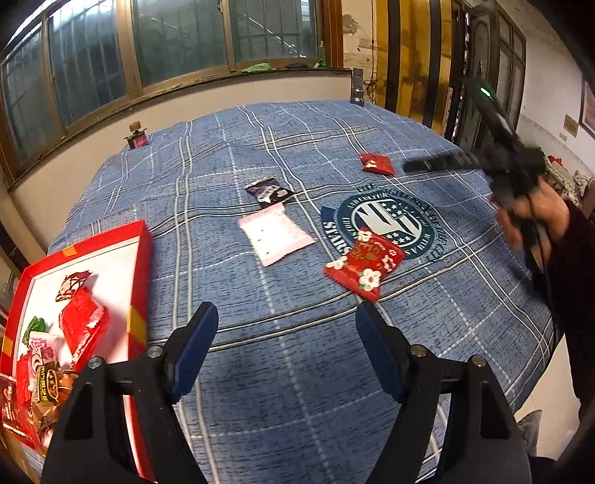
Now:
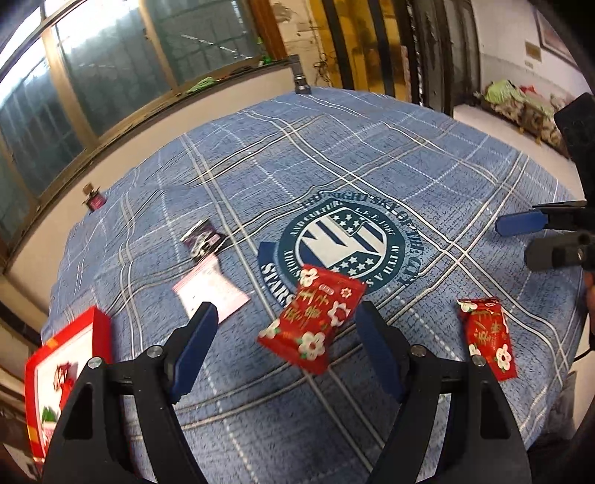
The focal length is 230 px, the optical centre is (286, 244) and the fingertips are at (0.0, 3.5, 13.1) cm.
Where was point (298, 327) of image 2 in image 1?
[360, 264]
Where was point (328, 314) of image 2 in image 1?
[382, 261]
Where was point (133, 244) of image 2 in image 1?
[194, 179]
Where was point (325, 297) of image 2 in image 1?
[379, 250]
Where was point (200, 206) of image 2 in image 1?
[267, 166]
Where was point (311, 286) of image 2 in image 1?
[369, 241]
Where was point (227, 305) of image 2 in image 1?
[294, 243]
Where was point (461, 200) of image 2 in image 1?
[476, 219]
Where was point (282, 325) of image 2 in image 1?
[348, 260]
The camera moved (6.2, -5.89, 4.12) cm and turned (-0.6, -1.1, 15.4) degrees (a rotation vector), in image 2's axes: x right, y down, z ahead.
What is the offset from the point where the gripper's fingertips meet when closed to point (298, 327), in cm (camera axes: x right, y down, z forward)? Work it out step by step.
Same point in image 1: (360, 264)
Lens distortion: small
With the camera's turn undone = (360, 264) rotated by (0.6, 1.1, -15.4) degrees = (367, 241)
Shift in y = 241 - 327 = -86 px
Pixels from centre = 241 - 244 = -3 px
Depth = (focal length * move down - pixels from centre * move ahead) / shift = (230 * (-5.89) - (-3) * 4.12) / (-86) = (-1354.7 - (-12.36)) / (-86) = -1342.34 / (-86) = 15.6 cm
Right of the camera ≈ 0.8 cm
Down from the camera ≈ 6.0 cm
Offset = (right, down, depth) - fingertips = (0.8, 6.0, 15.6) - (0.0, 3.5, 13.1) = (0.8, 2.5, 2.5) cm
If I closed now, would that point be between the fingertips? no
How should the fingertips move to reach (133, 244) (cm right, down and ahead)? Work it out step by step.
Same point in image 1: (194, 179)
Lens distortion: too large to triangulate
Estimated depth ≈ 26.7 cm
Right of the camera ≈ -21.3 cm
Down from the camera ≈ 0.1 cm
Offset = (right, down, depth) - fingertips = (-21.3, 0.1, 26.7) - (0.0, 3.5, 13.1) = (-21.3, -3.4, 13.6) cm
If I closed now, would that point be between the fingertips? no
